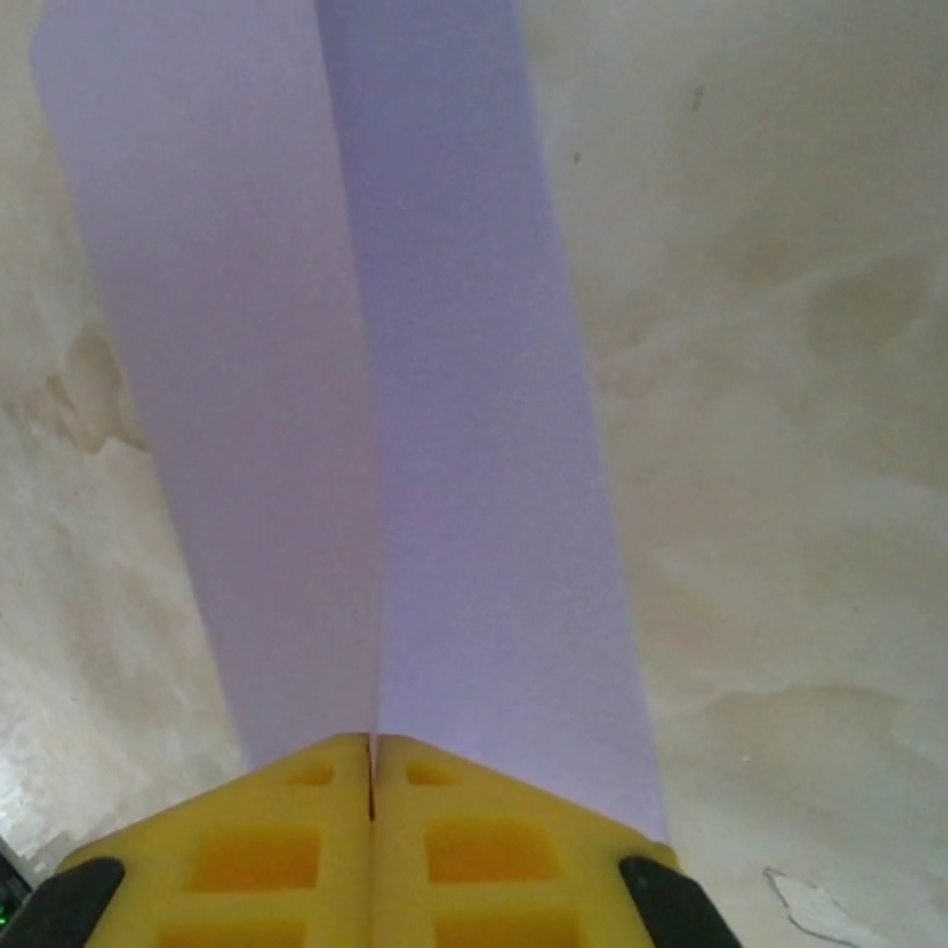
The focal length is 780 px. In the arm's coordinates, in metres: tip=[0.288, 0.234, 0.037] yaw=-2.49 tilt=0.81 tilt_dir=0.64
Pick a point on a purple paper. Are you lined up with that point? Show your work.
Purple paper: pixel (315, 216)
Where the gripper would land, going straight down: (500, 676)
Offset right in the image ≈ -0.036 m
Offset up in the image ≈ 0.060 m
Image right, in the arm's axes = (cos(yaw), sin(yaw)) = (cos(-2.49), sin(-2.49)) = (-0.795, -0.606)
Image up, in the arm's axes = (-sin(yaw), cos(yaw)) = (0.606, -0.795)
Move = offset right × image right + offset up × image up = -0.036 × (-0.795, -0.606) + 0.060 × (0.606, -0.795) = (0.065, -0.026) m
New position = tip + move = (0.288, 0.234) + (0.065, -0.026) = (0.353, 0.208) m
Length of the move = √(0.065² + (-0.026)²) = 0.070 m
Lined up (within 0.02 m)? 0.070 ≥ 0.02, so no
